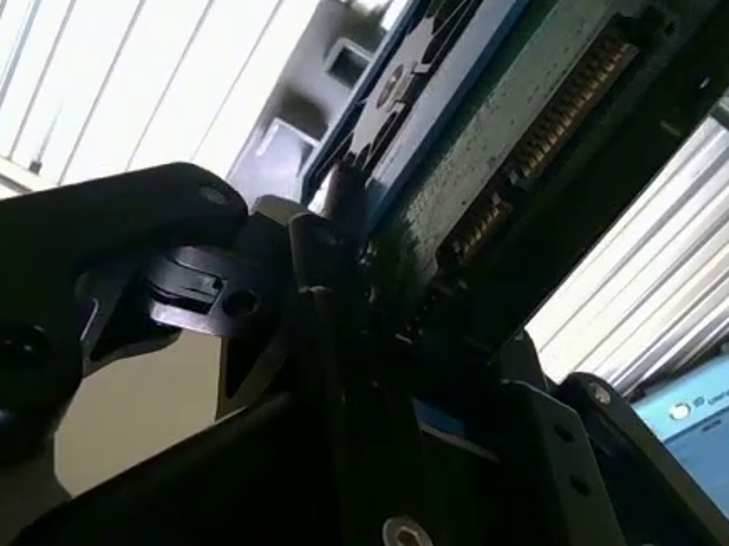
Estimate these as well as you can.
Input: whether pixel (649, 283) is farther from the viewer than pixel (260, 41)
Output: Yes.
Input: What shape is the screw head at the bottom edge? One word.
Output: Round
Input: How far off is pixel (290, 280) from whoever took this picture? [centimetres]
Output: 11.3 cm.
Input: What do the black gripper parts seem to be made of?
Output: They seem to be made of black metal or hard plastic.
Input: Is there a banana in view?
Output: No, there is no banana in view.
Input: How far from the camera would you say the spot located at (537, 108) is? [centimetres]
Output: 10.0 cm.
